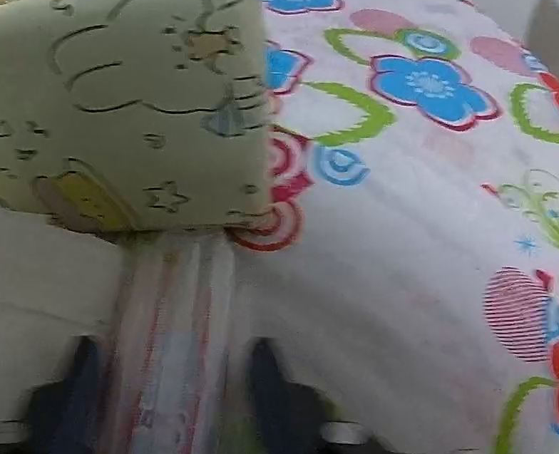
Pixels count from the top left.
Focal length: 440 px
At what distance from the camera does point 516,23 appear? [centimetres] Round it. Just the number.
62

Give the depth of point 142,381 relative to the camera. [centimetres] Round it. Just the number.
12

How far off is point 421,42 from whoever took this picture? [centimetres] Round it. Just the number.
29

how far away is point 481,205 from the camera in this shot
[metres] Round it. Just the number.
0.18

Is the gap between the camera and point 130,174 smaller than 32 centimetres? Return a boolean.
True

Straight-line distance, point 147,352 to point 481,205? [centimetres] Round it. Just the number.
15

